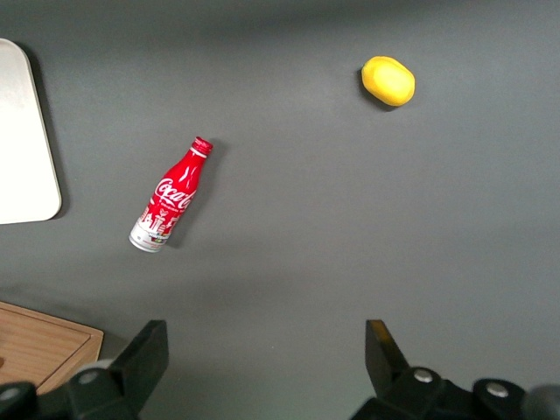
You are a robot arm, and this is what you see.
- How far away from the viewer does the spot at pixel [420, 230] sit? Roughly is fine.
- 0.56 meters
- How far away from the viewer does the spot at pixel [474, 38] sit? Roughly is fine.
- 0.50 meters
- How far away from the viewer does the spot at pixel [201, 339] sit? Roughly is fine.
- 0.60 meters
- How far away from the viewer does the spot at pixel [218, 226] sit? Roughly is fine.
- 0.55 meters
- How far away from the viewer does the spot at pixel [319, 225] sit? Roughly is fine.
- 0.56 meters
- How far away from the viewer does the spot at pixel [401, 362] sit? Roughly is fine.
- 0.11 meters
